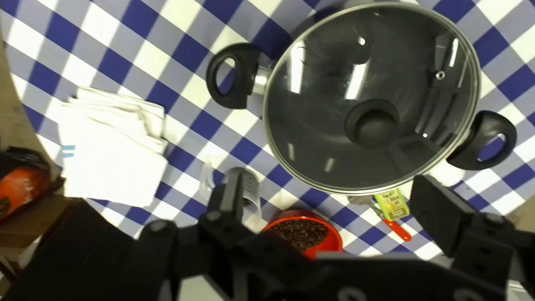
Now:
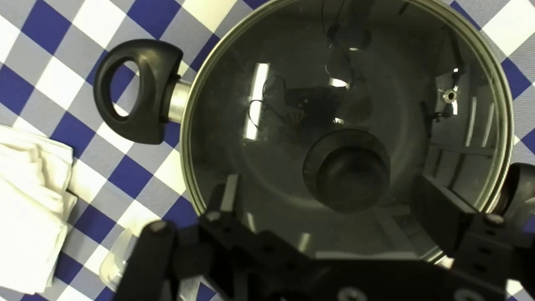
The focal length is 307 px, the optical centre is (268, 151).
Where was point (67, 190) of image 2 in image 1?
[161, 136]
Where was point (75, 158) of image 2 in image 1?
[165, 114]
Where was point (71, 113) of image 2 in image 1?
[161, 81]
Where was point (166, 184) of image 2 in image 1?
[233, 129]
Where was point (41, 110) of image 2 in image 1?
[137, 80]
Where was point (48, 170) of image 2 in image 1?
[148, 124]
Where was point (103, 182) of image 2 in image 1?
[186, 130]
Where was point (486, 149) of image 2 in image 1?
[461, 104]
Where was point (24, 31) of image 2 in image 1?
[123, 23]
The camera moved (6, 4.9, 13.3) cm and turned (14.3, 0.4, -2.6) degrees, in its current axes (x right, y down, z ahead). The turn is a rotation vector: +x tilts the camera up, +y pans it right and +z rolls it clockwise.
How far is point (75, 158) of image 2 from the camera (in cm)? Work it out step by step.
In image 1: (165, 114)
Lens distortion: small
Without the rotation = (165, 114) rotated by (-14.3, -0.4, 2.6) degrees = (163, 186)
Shift in x = 163 - 75 = 88 px
Pixels from centre = 163 - 268 = -105 px
Depth = (focal length · move right - pixels from centre · move ahead) / shift = (307 · 6 - (-105) · 13.3) / 88 = (1842 - (-1396.5)) / 88 = 3238.5 / 88 = 36.8 cm
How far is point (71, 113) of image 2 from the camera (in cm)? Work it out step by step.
In image 1: (161, 81)
Lens distortion: small
Without the rotation = (161, 81) rotated by (-14.3, -0.4, 2.6) degrees = (163, 154)
Shift in x = 163 - 71 = 92 px
Pixels from centre = 163 - 268 = -105 px
Depth = (focal length · move right - pixels from centre · move ahead) / shift = (307 · 6 - (-105) · 13.3) / 92 = (1842 - (-1396.5)) / 92 = 3238.5 / 92 = 35.2 cm
